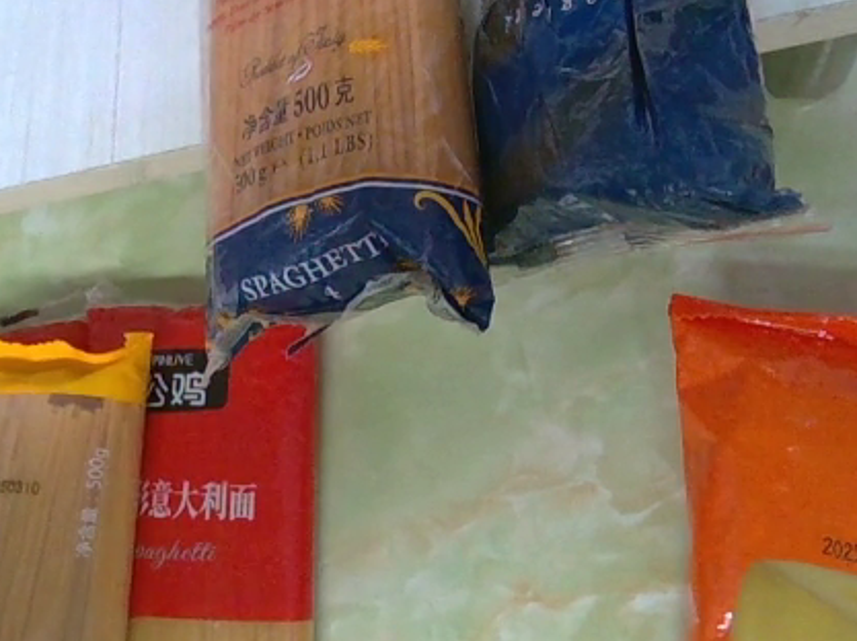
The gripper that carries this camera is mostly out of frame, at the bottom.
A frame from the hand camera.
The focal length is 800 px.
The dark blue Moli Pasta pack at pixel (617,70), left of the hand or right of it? For the dark blue Moli Pasta pack at pixel (617,70), it's right.
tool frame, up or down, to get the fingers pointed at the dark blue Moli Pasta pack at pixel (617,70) In the gripper frame, pointing straight at the dark blue Moli Pasta pack at pixel (617,70) requires the gripper to move up.
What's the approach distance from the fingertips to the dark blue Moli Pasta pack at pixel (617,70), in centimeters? 10.2 cm ahead.
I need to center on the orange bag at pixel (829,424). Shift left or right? The orange bag at pixel (829,424)? right.
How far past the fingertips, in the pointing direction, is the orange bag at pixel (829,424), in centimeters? I'd say 9.0 cm.
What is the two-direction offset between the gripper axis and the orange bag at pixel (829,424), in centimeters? Aligning the claw with the orange bag at pixel (829,424) in the gripper's own frame takes 12.0 cm to the right and 3.5 cm down.
